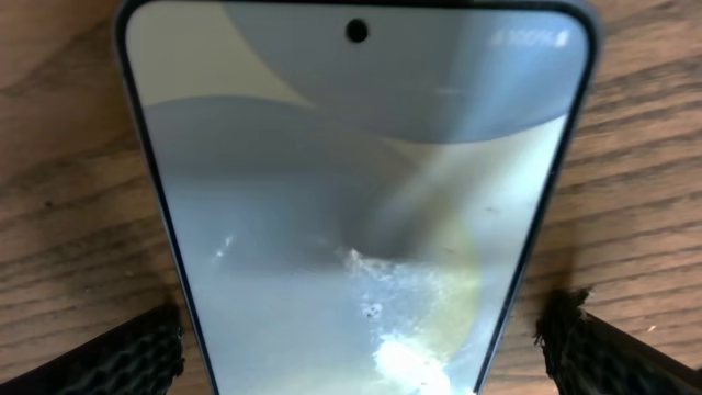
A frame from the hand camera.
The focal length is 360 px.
Q: how far are the fingertips from the phone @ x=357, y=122 in cm? 5.8 centimetres
